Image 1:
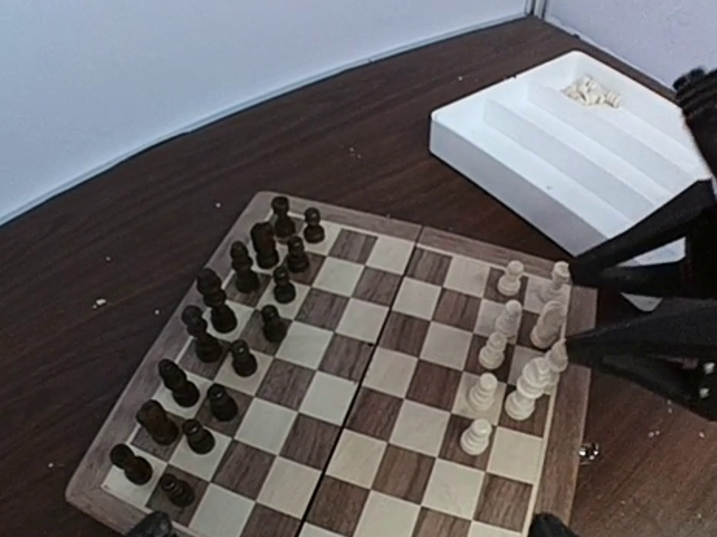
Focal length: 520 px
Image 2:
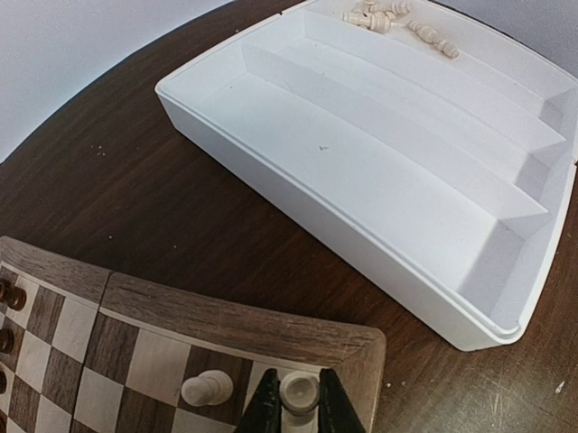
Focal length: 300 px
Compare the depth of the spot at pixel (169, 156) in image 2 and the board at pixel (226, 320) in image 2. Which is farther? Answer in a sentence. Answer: The spot at pixel (169, 156) in image 2 is further away.
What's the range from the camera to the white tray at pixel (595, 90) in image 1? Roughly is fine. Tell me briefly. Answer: About 571 millimetres.
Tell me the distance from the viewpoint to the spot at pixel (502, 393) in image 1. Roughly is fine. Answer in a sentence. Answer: It's roughly 312 millimetres from the lens.
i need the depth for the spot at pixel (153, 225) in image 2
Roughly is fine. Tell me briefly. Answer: About 185 millimetres.
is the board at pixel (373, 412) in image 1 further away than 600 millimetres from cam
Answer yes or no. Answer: no
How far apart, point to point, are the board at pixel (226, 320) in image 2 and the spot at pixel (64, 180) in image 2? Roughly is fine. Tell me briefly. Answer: roughly 212 millimetres
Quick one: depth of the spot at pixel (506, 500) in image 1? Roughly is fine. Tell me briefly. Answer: About 268 millimetres.
